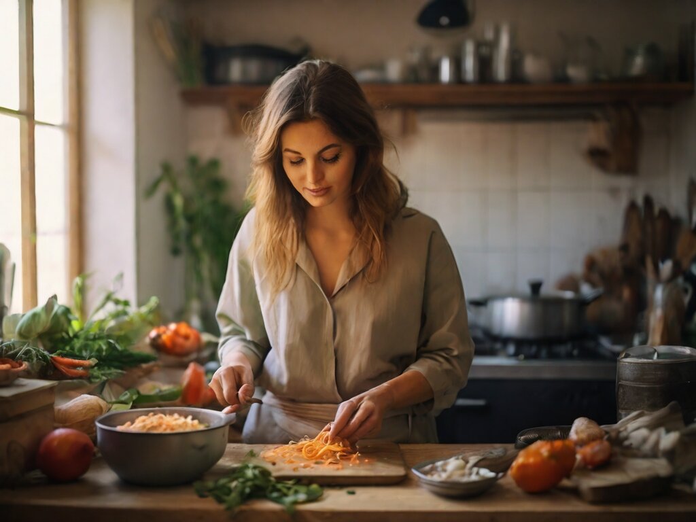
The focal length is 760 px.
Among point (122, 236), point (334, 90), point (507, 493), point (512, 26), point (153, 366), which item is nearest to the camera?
point (507, 493)

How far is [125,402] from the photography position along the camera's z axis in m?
1.82

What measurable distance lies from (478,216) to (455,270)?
67.2 inches

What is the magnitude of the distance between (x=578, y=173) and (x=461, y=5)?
3.24ft

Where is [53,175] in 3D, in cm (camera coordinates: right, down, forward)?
(-102, -30, 262)

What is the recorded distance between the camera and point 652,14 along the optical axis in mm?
3305

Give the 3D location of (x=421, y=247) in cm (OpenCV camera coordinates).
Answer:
(17, -3, 173)

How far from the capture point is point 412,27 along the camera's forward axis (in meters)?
3.38

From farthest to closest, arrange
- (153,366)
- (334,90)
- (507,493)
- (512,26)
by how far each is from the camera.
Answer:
(512,26) → (153,366) → (334,90) → (507,493)

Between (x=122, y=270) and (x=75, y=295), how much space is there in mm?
431

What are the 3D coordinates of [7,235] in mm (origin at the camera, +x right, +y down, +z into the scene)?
(-1019, -76, 2266)

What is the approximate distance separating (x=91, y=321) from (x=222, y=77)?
1344 mm

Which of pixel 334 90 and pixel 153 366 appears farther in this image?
pixel 153 366

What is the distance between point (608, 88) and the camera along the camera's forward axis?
3.15 metres

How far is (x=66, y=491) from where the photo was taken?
1306 mm

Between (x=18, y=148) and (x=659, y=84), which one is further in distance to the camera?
(x=659, y=84)

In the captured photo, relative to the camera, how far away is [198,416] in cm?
143

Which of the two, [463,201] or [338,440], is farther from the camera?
[463,201]

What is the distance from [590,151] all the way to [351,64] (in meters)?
1.13

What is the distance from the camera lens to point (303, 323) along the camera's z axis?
169 cm

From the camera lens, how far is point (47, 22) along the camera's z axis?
256 cm

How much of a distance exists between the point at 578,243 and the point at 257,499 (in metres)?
2.46

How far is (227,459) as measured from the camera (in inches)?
57.8
